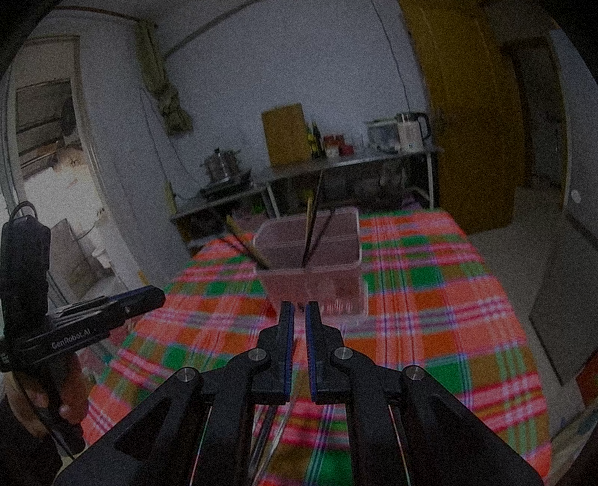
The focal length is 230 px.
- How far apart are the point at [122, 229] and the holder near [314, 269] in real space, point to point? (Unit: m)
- 1.41m
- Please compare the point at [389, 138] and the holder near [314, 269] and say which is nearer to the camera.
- the holder near [314, 269]
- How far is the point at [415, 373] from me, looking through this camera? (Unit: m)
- 0.06m
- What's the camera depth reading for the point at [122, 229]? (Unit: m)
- 1.14m
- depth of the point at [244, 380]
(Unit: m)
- 0.06m
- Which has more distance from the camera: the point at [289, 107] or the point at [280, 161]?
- the point at [280, 161]
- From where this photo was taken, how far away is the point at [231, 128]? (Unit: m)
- 1.56m
